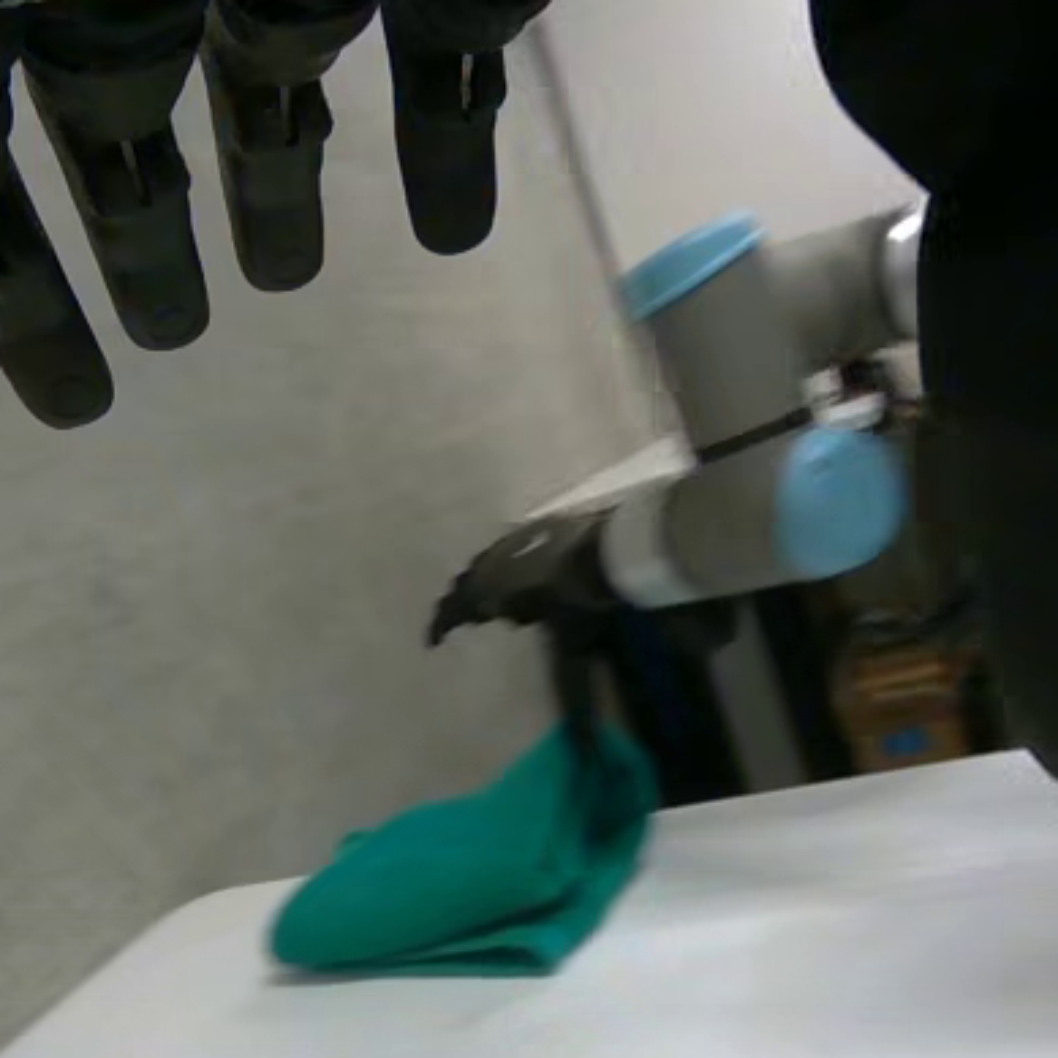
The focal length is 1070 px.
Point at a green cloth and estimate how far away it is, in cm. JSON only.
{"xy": [469, 871], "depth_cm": 60.5}
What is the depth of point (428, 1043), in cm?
54.8
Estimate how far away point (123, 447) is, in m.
0.99
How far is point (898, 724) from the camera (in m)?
1.85
